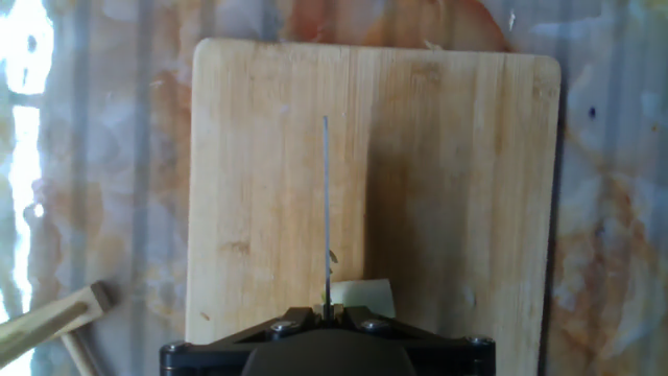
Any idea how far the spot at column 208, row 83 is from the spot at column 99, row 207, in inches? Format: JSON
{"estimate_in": 4.4}
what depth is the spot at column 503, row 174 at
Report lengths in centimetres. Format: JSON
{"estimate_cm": 31.1}
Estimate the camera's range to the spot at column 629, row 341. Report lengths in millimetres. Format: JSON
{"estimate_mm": 343}
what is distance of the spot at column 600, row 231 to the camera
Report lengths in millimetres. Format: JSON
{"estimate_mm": 336}
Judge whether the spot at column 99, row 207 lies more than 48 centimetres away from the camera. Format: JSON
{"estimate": false}
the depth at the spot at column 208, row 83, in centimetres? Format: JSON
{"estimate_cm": 29.4}
